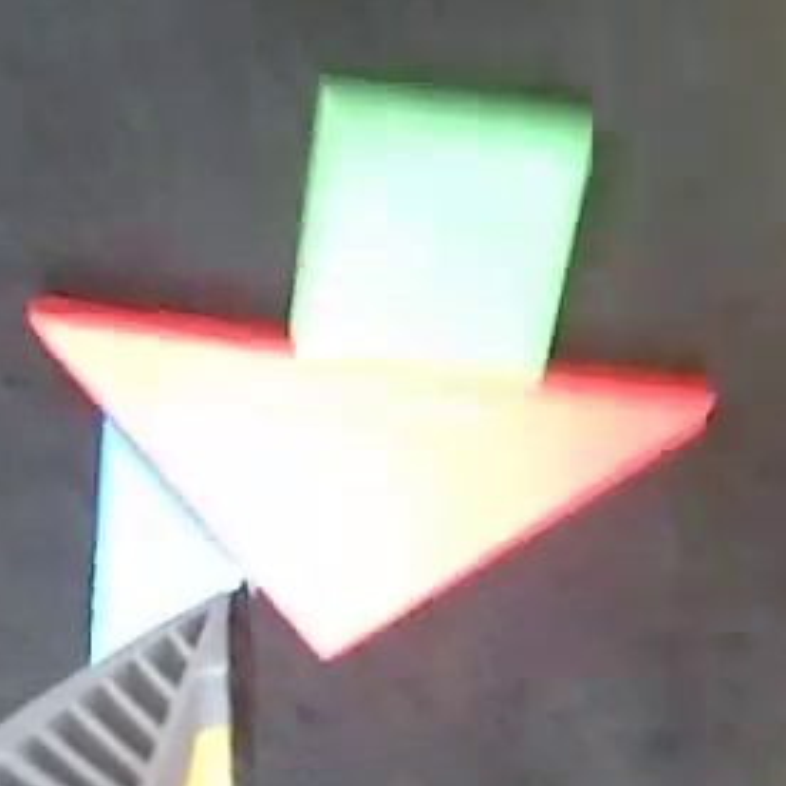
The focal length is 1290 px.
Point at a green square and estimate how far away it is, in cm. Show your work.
Position in the image: (442, 220)
Endpoints: (300, 212), (575, 242)
Apparent size = sqrt((575 - 300)^2 + (242 - 212)^2) = 277 px
Physical size: about 3.5 cm
Depth = focal length * physical size / apparent size = 1290 * 3.5 / 277 = 16.3 cm
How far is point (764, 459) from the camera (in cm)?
18.6
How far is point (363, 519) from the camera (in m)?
0.189
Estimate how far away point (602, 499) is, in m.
0.189
